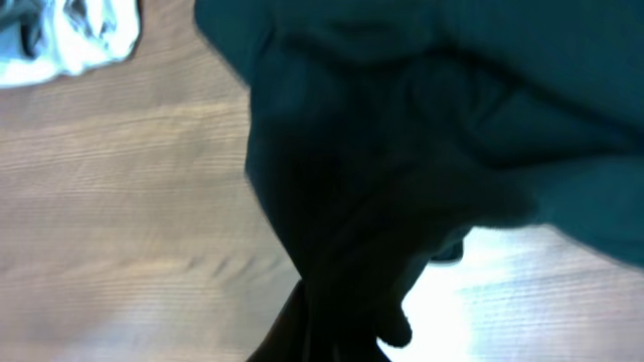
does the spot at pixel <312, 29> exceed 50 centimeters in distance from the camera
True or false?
False.
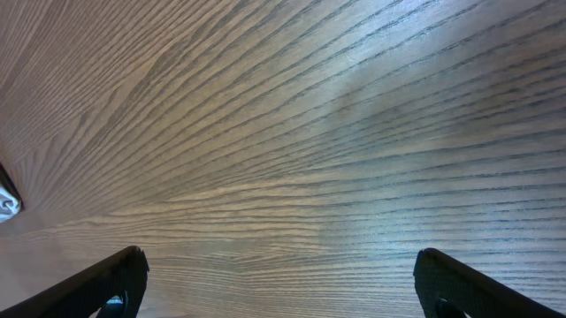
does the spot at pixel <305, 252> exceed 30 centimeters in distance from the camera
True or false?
False.
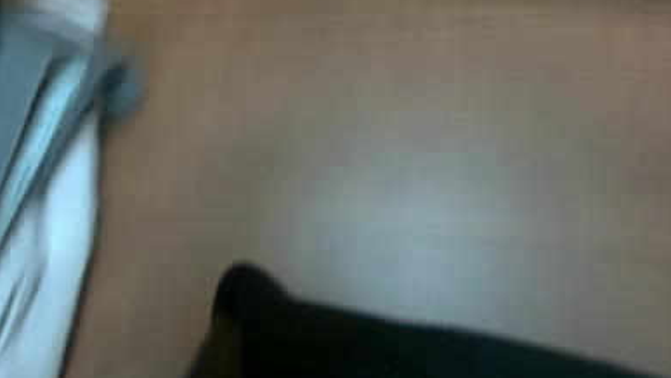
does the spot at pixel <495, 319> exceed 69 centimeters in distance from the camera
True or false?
False.
